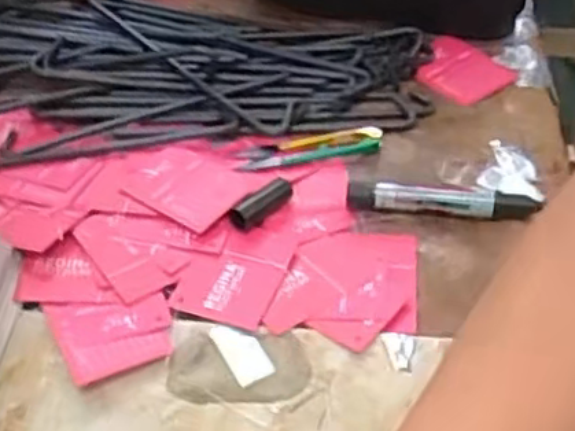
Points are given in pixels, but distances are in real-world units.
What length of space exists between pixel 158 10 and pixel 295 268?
0.287 metres

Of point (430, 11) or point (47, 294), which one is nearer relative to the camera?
point (47, 294)

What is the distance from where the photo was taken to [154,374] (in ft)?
1.500

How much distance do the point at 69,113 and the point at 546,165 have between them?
1.089 ft

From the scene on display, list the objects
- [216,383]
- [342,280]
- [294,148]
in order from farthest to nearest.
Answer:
[294,148]
[342,280]
[216,383]

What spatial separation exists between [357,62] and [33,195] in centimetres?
25.4

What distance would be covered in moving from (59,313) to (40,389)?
4.6 cm

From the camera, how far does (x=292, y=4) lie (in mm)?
687

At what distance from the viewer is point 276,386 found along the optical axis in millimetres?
454

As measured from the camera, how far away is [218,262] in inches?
20.04

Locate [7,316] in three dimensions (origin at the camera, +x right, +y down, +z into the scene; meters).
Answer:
(-0.158, 0.057, 0.481)

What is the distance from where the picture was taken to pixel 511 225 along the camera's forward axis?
533mm

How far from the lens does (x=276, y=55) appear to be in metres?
0.642

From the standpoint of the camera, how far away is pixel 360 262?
0.513 m

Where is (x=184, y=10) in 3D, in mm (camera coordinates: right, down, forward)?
(-85, -170, 709)

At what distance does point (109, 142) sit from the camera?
58.9 cm

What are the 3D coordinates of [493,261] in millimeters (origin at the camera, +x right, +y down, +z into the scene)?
(122, 27, 517)

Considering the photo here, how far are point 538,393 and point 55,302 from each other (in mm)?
287

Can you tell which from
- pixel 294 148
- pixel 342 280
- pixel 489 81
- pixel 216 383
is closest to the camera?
pixel 216 383

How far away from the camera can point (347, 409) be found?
44.5 cm

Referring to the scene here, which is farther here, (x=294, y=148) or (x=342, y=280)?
(x=294, y=148)

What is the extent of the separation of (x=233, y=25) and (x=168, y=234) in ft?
0.748

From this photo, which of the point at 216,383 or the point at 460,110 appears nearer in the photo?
the point at 216,383
